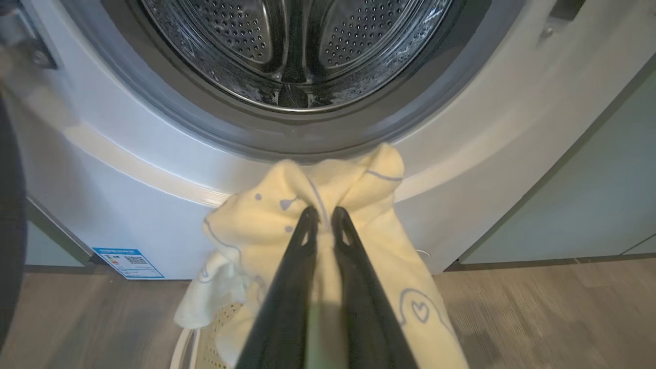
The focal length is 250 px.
The pale yellow garment at <337, 190> has a depth from the camera of 100 mm.
The small blue label at <128, 262> has a depth from the camera of 393 mm.
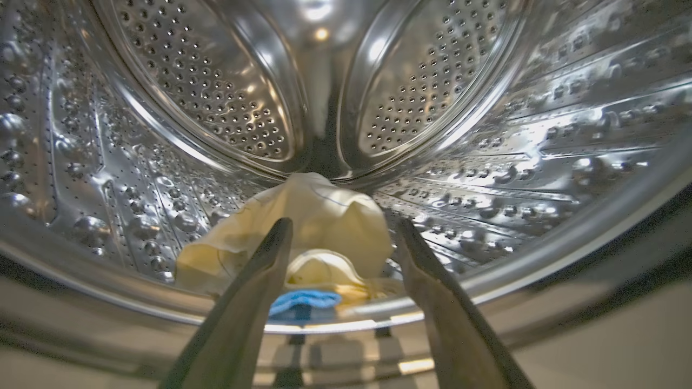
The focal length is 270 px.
Point <624, 369> has a depth from the camera of 99 mm.
Point <595, 322> has a depth from the camera of 115 mm.
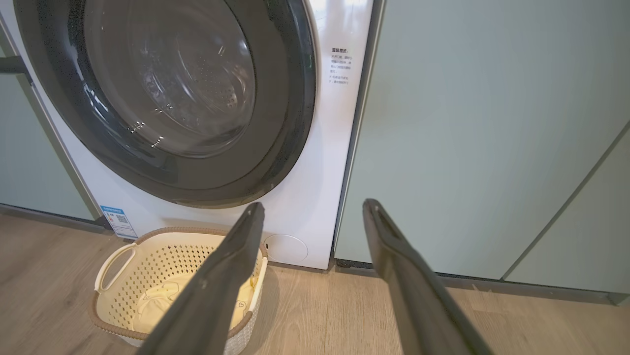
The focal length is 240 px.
Point <444, 93> has a depth from the camera of 353 mm.
Point <296, 65> has a depth from the camera of 319 mm.
